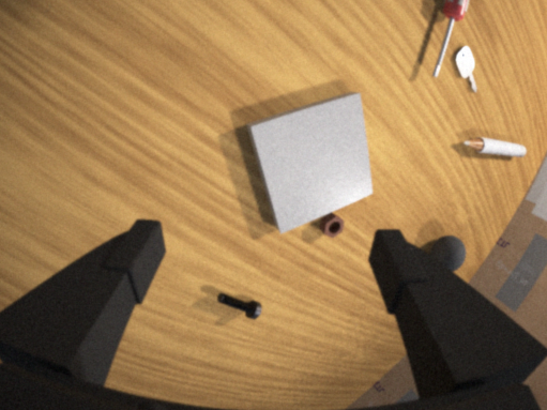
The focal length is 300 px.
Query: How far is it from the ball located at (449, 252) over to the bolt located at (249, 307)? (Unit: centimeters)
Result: The distance is about 20.0 cm.
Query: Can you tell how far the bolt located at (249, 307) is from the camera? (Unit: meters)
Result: It's about 0.227 m away.
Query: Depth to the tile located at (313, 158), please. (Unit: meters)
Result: That's 0.193 m.
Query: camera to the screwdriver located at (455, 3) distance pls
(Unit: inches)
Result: The depth is 6.8 in.
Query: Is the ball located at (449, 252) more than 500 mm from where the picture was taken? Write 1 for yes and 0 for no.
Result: 0
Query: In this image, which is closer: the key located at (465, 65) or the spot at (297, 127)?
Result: Going with the spot at (297, 127).
